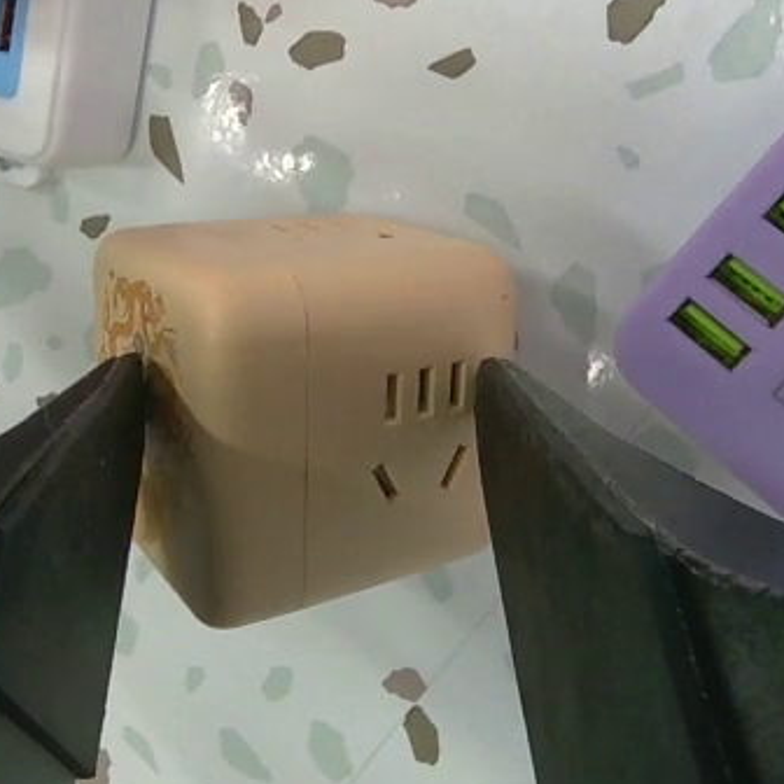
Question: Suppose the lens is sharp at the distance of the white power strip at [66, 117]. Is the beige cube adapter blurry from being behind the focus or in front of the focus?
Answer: In front of the focus.

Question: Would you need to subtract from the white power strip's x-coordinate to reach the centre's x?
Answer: No.

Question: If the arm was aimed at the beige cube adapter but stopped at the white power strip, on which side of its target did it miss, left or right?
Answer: Left.

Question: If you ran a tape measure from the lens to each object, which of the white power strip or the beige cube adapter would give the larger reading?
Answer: The white power strip.

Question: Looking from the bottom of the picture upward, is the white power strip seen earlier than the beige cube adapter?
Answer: No.

